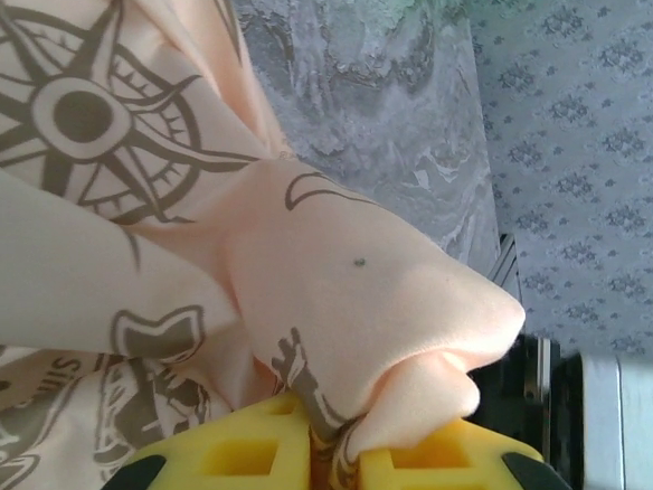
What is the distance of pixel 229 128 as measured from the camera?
5.81 inches

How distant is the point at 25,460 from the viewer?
0.122 m

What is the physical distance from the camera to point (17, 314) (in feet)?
0.338

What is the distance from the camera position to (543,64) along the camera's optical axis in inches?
23.89

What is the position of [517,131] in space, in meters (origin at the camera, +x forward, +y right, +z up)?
(0.663, 0.289, 0.172)

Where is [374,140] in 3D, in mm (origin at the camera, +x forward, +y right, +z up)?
(373, 40, 89)

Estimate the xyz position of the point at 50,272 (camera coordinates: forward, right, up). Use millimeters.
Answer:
(107, -68, -7)

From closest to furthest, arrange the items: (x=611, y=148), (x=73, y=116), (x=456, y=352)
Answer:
(x=456, y=352)
(x=73, y=116)
(x=611, y=148)

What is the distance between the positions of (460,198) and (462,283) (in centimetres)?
48.2

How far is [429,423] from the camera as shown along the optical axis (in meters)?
0.070

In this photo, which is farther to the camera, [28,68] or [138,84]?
[138,84]

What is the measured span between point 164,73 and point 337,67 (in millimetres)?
208

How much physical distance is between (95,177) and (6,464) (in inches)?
3.31

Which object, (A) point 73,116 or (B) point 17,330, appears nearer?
(B) point 17,330

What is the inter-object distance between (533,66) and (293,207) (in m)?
0.641

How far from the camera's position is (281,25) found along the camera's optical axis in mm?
280

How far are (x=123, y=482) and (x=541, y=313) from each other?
2.730 ft

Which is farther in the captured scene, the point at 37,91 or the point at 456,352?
the point at 37,91

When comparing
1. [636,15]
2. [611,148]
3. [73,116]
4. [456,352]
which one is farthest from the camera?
[611,148]

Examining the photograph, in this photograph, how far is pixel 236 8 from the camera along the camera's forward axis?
0.249 metres

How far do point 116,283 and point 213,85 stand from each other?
83 millimetres

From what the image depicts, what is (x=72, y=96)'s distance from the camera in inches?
4.97

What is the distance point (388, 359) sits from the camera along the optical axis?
0.226 feet
